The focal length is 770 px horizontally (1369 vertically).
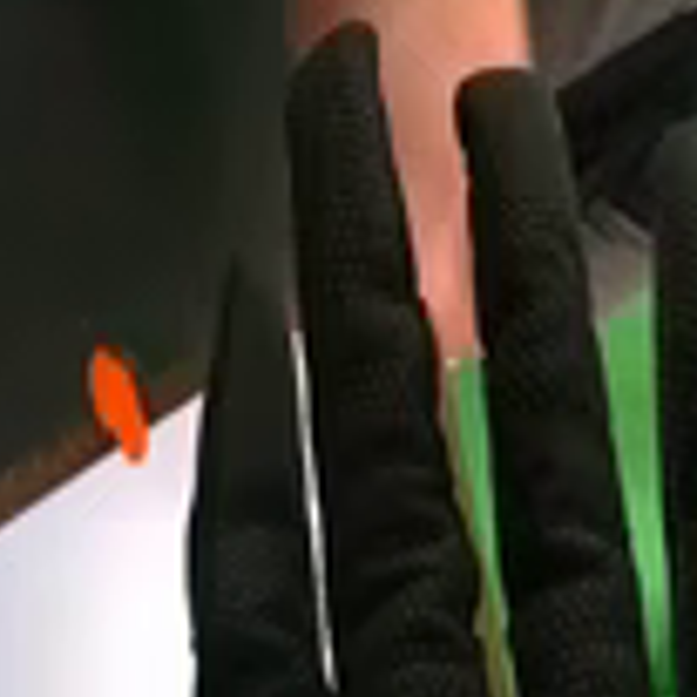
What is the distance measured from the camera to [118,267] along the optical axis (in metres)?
0.25

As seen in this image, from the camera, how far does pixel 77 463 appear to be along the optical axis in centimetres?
21.9

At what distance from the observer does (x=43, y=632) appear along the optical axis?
0.20 metres

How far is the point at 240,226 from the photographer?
319 millimetres

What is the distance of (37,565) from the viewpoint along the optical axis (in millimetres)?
201

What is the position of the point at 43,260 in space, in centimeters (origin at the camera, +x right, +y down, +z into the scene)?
(-7.7, -1.3, 22.2)

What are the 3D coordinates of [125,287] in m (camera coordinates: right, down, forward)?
(-0.065, -0.010, 0.249)

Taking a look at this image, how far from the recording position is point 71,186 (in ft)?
0.77

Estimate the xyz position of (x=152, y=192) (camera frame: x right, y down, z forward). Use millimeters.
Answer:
(-62, -28, 270)

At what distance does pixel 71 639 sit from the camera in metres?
0.21

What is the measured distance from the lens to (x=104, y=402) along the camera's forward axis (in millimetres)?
232

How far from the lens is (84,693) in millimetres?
206
